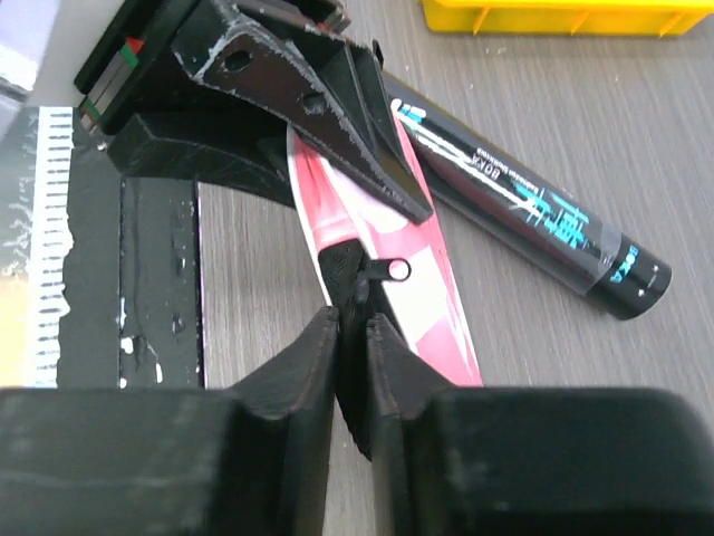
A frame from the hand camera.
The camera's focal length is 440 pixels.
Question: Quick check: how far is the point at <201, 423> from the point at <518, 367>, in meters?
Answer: 0.398

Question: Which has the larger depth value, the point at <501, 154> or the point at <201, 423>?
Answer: point at <501, 154>

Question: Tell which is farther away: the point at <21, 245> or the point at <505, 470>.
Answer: point at <21, 245>

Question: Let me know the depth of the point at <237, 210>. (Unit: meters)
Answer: 0.391

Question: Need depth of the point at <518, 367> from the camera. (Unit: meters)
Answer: 0.396

